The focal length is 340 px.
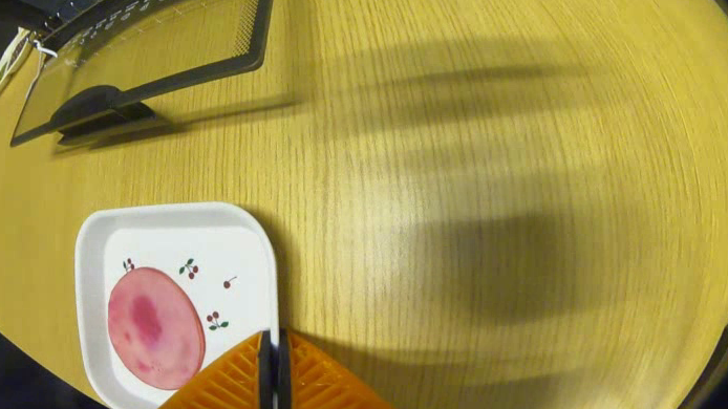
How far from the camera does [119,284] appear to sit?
15.2 centimetres

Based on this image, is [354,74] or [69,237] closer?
[354,74]

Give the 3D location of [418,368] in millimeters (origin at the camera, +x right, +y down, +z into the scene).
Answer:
(27, 77, 125)

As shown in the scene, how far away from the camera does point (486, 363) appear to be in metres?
0.119

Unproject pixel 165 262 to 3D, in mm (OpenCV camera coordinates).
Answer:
(-101, 36, 151)

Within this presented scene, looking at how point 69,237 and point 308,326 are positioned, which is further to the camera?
point 69,237

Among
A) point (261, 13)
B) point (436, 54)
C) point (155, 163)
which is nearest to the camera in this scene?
point (261, 13)

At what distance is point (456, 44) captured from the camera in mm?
138

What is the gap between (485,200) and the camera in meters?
0.128

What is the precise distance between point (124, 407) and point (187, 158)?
0.179 metres

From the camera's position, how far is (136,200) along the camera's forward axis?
167 mm

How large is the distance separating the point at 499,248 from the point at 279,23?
0.170 meters

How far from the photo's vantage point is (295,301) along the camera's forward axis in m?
0.139

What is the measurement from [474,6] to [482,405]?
213mm

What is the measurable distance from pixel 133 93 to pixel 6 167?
1.131 feet

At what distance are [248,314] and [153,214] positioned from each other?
0.246ft

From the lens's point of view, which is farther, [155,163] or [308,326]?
[155,163]

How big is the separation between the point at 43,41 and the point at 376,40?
0.930 feet

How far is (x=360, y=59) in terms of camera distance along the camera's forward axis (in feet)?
0.484

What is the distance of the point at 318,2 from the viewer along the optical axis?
0.157 metres

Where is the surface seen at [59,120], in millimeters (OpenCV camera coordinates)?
(-183, -61, 138)

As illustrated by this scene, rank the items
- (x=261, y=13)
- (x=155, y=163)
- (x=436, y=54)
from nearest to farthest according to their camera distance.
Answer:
(x=261, y=13) → (x=436, y=54) → (x=155, y=163)

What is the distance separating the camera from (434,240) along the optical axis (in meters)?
0.131
